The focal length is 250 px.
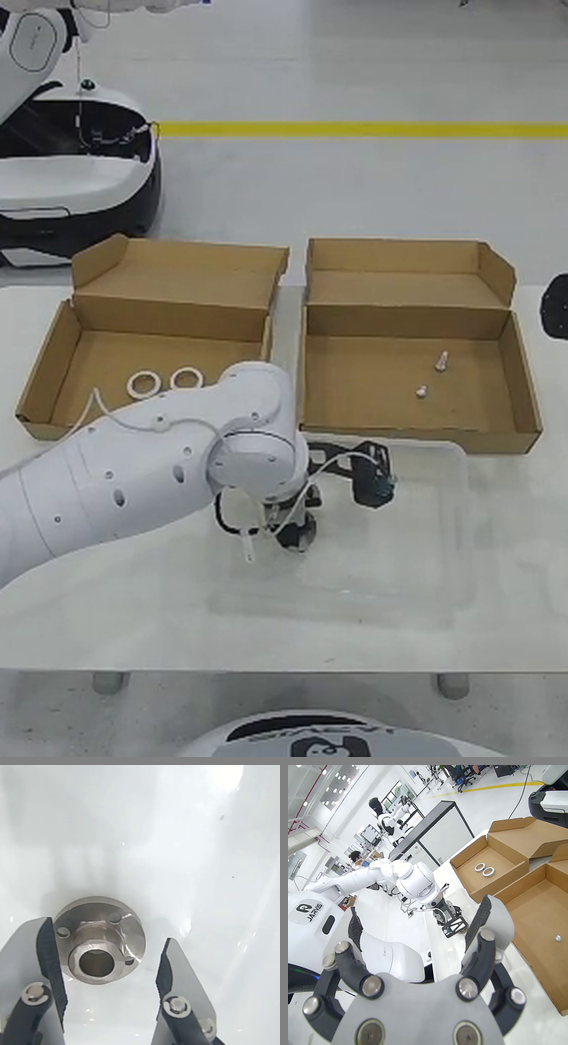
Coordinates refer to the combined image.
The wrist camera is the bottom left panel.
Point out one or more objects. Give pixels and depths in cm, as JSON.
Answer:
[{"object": "bin floor", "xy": [146, 797], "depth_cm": 12.2}]

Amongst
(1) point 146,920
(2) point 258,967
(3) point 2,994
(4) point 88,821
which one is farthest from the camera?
(2) point 258,967

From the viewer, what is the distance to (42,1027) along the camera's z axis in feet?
0.24

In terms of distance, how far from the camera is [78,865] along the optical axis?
0.423 ft

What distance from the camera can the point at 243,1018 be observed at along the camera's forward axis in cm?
18.9

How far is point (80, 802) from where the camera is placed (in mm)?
118

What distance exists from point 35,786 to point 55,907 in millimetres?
58

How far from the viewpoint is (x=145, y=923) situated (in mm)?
147

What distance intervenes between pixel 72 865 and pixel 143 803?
4.4 centimetres

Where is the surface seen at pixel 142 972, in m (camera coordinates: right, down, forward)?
(0.002, 0.044, 0.162)

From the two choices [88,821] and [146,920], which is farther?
[146,920]

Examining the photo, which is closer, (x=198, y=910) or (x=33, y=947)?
(x=33, y=947)

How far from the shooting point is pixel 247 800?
5.06 inches

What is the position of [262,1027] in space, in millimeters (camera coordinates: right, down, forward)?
(98, 96, 195)

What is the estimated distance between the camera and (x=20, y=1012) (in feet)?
0.24

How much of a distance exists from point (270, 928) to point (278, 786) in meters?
0.08

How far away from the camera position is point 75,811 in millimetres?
119

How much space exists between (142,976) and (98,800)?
10.7 cm
